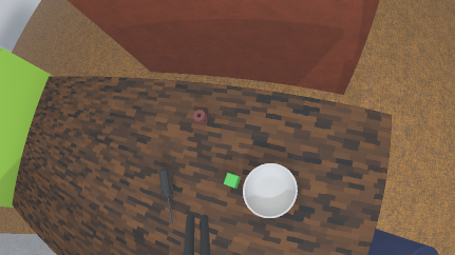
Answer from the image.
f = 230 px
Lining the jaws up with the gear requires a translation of 6 millimetres to the right and 30 millimetres up.
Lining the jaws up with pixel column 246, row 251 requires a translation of 84 millimetres to the right and 174 millimetres down.
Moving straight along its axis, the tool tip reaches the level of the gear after 271 millimetres.
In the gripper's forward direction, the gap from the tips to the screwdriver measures 224 millimetres.
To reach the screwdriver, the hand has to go left.
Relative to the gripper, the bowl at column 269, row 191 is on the right.
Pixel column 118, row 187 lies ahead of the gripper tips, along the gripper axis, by 286 millimetres.
